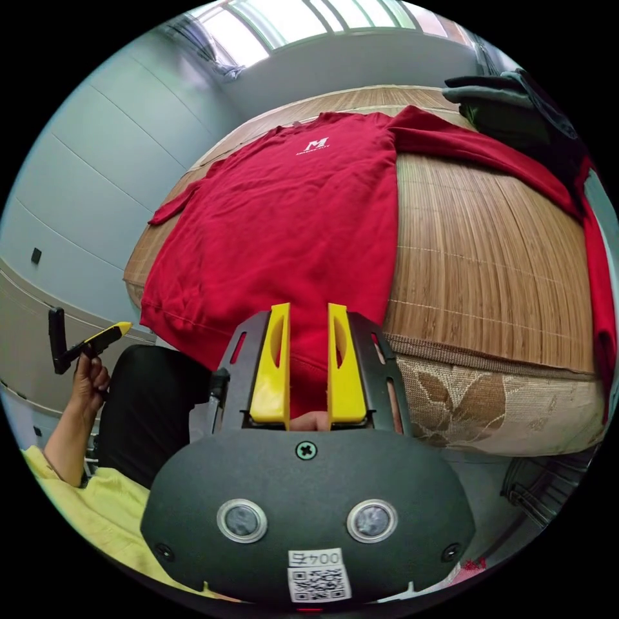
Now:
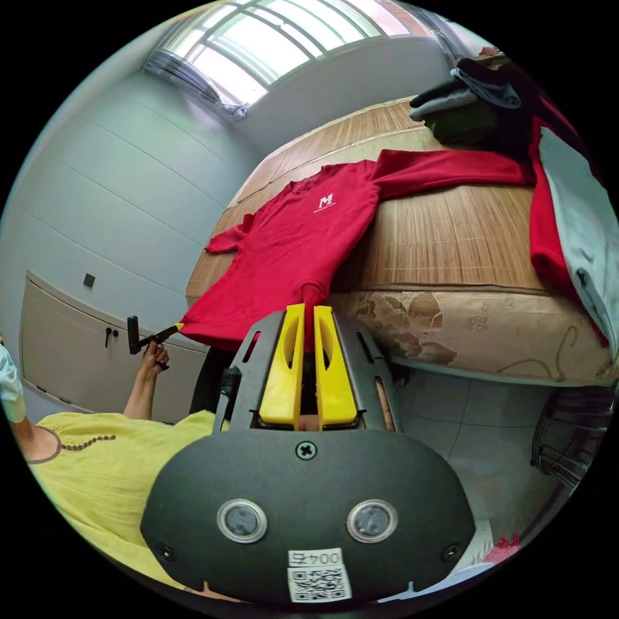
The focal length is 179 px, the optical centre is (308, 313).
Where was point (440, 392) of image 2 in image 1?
hidden
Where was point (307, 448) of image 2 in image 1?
on the gripper
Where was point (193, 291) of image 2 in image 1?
[130, 273]
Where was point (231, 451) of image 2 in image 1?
on the gripper
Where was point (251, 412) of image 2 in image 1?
on the gripper
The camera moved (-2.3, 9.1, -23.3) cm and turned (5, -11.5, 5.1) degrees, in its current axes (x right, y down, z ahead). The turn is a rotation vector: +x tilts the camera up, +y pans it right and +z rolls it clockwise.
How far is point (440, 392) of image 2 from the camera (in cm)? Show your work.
In image 1: hidden, so can't triangulate
Estimated depth ≈ 65.0 cm
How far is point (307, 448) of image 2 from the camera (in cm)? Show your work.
In image 1: it moves with the camera, so can't triangulate
Estimated depth ≈ 4.7 cm
